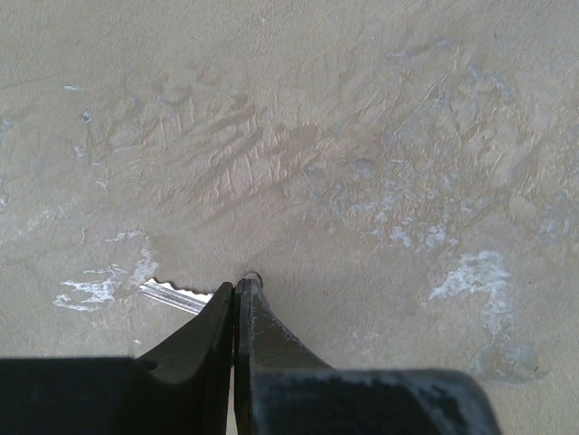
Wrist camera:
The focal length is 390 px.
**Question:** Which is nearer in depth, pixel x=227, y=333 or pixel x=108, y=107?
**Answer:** Pixel x=227, y=333.

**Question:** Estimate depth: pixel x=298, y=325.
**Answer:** Around 15.9 cm.

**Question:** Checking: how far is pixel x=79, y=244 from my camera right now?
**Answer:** Around 15.3 cm.

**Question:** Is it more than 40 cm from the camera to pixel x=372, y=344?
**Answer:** No.

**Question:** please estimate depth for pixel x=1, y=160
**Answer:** Around 15.0 cm.

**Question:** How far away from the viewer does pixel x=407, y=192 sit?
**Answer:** Around 16.1 cm.

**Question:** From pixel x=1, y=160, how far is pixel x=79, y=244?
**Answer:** Around 4.7 cm.

